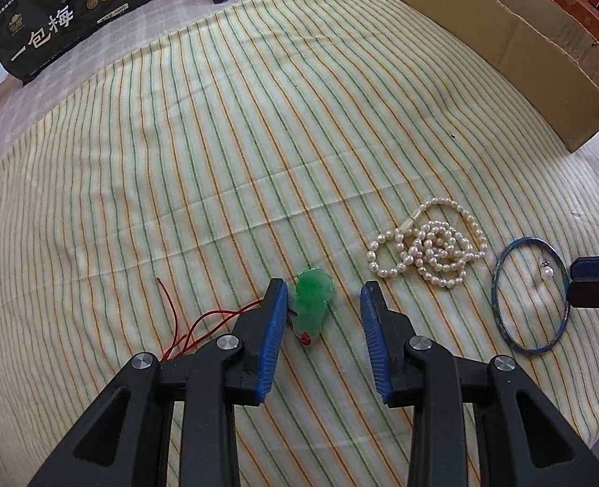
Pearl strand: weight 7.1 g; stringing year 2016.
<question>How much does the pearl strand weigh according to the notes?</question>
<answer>The notes give the pearl strand's weight as 7.1 g.</answer>
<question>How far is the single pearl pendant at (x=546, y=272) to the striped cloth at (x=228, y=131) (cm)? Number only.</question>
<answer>20.8</answer>
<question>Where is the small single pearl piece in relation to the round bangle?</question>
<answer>Inside the bangle's ring</answer>
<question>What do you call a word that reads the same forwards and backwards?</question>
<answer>A palindrome</answer>
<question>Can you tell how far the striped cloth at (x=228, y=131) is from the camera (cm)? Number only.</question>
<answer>15.4</answer>
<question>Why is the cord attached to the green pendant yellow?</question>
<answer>The cord on the green pendant is actually red, not yellow.</answer>
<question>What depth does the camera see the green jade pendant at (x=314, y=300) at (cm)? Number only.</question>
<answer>12.4</answer>
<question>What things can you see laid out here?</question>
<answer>I can see a green pendant on a red cord, a string of pearls, a dark blue ring-shaped bangle, a small pearl piece, a cardboard box and a black package on striped cloth.</answer>
